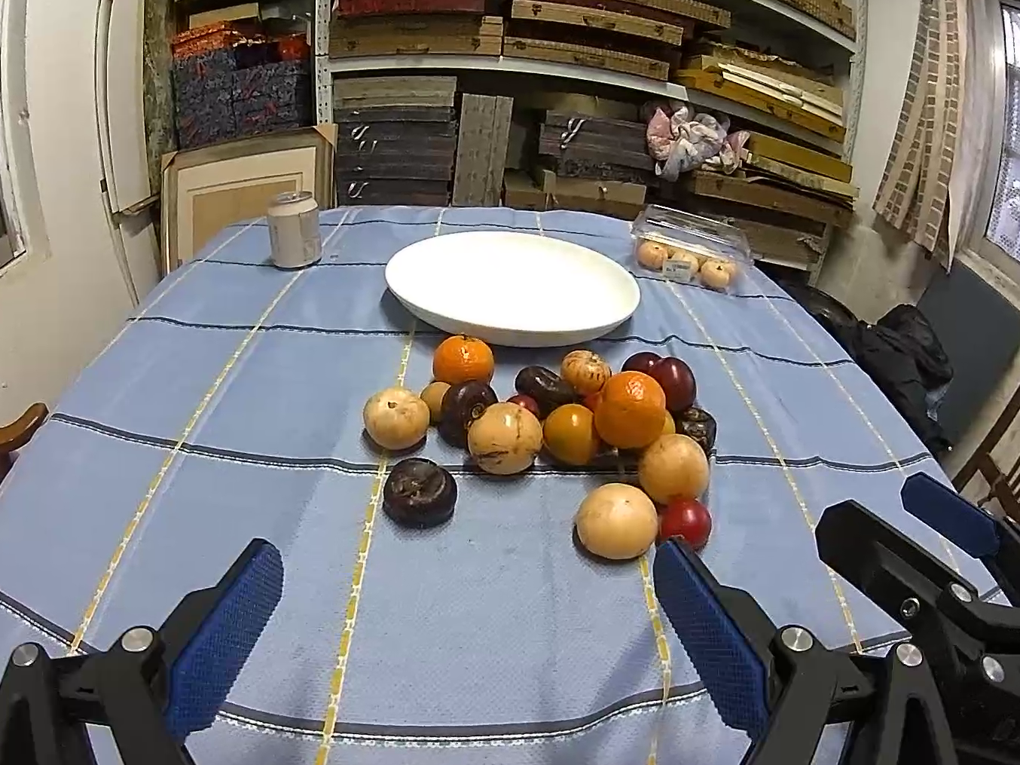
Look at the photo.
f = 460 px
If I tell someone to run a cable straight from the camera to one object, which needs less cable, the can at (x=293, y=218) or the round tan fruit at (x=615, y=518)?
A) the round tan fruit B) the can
A
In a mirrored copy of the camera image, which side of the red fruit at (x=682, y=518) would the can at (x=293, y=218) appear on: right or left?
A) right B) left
A
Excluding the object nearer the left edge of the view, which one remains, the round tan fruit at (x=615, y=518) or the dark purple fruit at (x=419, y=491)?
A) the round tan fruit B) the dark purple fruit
A
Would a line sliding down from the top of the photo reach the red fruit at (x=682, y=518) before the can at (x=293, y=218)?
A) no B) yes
A
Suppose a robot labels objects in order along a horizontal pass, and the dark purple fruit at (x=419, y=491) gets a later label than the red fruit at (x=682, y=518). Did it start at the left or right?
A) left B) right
B
